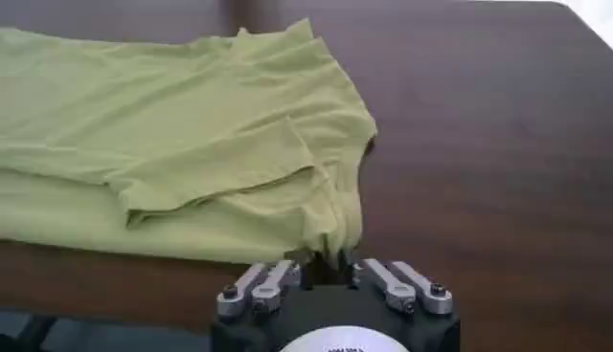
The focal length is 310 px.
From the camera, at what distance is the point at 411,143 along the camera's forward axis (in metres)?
0.332

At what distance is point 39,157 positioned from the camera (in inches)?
11.44

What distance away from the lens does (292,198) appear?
0.859ft

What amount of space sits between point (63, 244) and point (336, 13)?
529 millimetres

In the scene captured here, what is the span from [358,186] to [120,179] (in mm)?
212

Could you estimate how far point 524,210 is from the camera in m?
0.275

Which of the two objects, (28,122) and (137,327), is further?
(28,122)

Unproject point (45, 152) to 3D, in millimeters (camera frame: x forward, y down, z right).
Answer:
(293, -26, -250)

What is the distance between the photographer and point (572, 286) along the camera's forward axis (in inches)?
9.12

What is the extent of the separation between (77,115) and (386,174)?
34.0 centimetres

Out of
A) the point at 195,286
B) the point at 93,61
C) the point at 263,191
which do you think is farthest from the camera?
the point at 93,61

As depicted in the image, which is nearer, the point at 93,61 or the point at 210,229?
the point at 210,229

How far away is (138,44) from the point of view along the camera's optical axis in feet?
1.430

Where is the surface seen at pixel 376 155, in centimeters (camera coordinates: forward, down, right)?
(32.1, -2.6, 7.0)

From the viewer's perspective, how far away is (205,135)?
32.0cm

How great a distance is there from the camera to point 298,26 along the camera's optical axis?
0.469m

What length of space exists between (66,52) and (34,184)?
0.260 m
